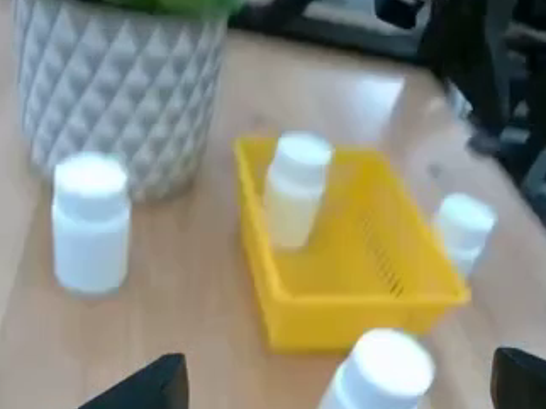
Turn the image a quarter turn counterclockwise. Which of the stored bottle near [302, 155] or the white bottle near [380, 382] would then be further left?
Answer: the stored bottle
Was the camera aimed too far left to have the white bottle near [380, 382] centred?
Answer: yes
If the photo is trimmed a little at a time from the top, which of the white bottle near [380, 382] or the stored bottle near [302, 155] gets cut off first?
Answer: the stored bottle
